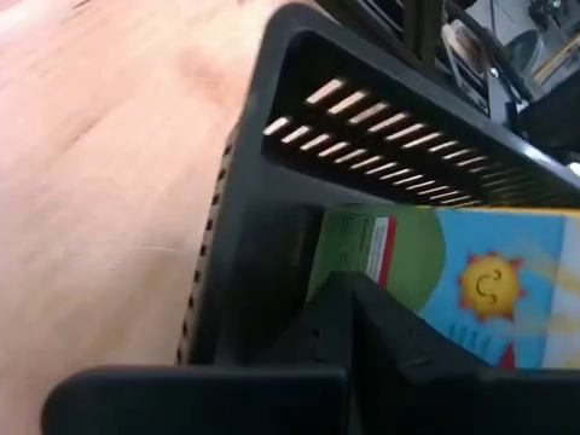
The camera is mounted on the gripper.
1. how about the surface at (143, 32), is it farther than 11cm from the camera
yes
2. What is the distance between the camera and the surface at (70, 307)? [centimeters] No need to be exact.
Depth: 11cm.
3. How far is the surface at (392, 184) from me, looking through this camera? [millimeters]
It's roughly 147mm from the lens.
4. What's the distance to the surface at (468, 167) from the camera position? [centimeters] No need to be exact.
13cm, roughly.
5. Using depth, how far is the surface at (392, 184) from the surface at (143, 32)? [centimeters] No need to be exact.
~13cm
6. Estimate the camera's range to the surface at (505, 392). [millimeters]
Roughly 34mm from the viewpoint.
